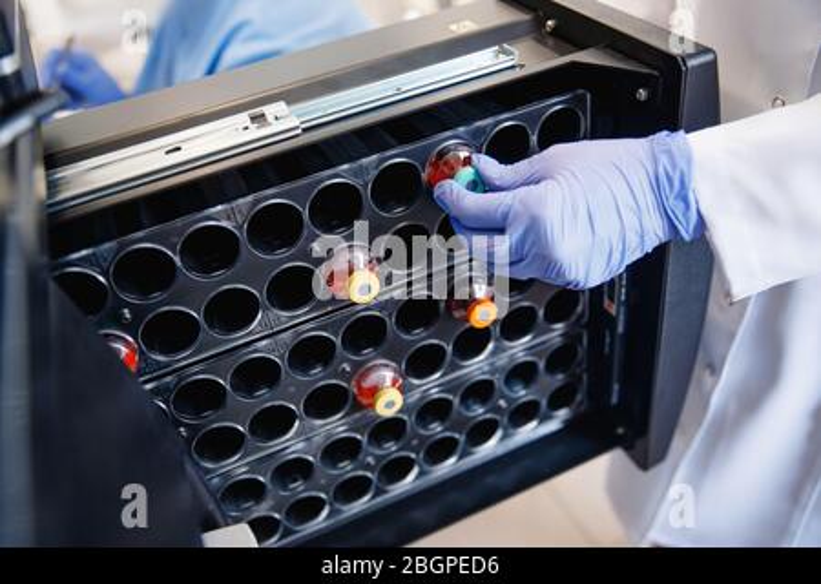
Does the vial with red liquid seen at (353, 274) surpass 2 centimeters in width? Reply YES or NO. YES
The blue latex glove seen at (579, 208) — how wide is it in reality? approximately 9.9 centimeters
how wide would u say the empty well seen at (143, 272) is approximately 4.3 centimeters
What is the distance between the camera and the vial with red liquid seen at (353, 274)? approximately 78.1 centimeters
